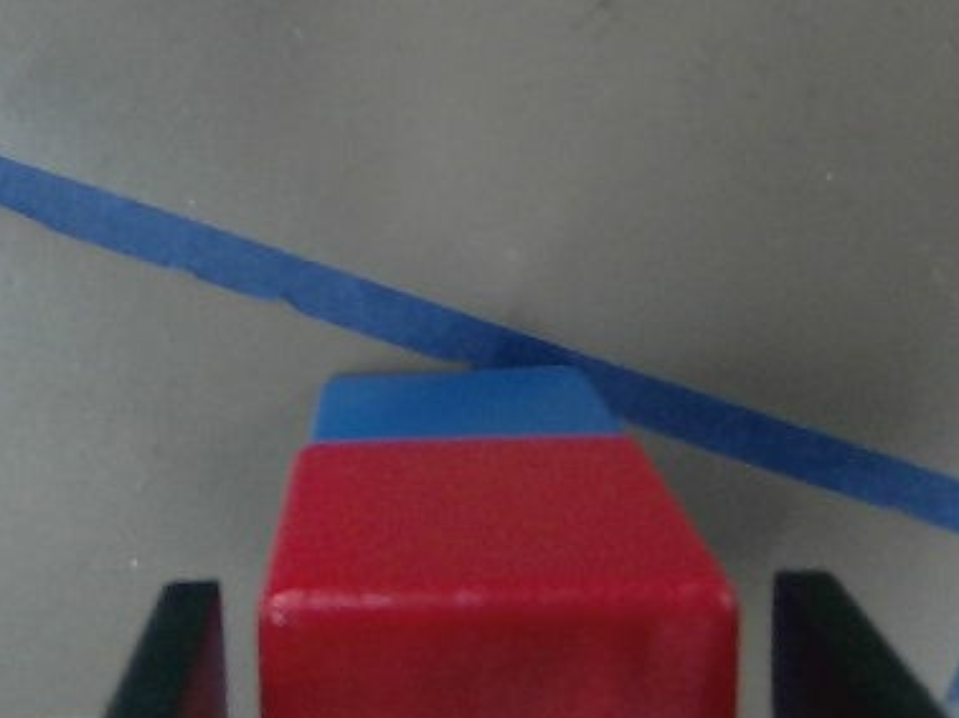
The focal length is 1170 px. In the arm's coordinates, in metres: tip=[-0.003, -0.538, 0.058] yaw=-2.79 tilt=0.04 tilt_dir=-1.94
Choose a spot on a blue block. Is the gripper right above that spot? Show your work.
Blue block: at (468, 402)
Spot straight below the gripper: (495, 633)
Offset right in the picture ≈ -0.001 m
Offset up in the picture ≈ 0.023 m
Picture right, in the arm's axes = (cos(yaw), sin(yaw)) = (cos(-2.79), sin(-2.79)) = (-0.939, -0.344)
Picture up, in the arm's axes = (-sin(yaw), cos(yaw)) = (0.344, -0.939)
Move = offset right × picture right + offset up × picture up = -0.001 × (-0.939, -0.344) + 0.023 × (0.344, -0.939) = (0.009, -0.021) m
Goal = tip + move = (-0.003, -0.538) + (0.009, -0.021) = (0.006, -0.559) m
Distance to move = √(0.009² + (-0.021)²) = 0.023 m
Lined up (within 0.02 m)? 0.023 ≥ 0.02, so no
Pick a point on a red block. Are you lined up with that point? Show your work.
Red block: at (493, 658)
Spot straight below the gripper: (495, 633)
Offset right in the picture ≈ -0.003 m
Offset up in the picture ≈ 0.013 m (measured parallel to the ground, though from here the point appears below the landing spot)
Picture right, in the arm's axes = (cos(yaw), sin(yaw)) = (cos(-2.79), sin(-2.79)) = (-0.939, -0.344)
Picture up, in the arm's axes = (-sin(yaw), cos(yaw)) = (0.344, -0.939)
Move = offset right × picture right + offset up × picture up = -0.003 × (-0.939, -0.344) + 0.013 × (0.344, -0.939) = (0.007, -0.011) m
Goal = tip + move = (-0.003, -0.538) + (0.007, -0.011) = (0.004, -0.549) m
Distance to move = √(0.007² + (-0.011)²) = 0.013 m
Lined up (within 0.02 m)? 0.013 < 0.02, so yes
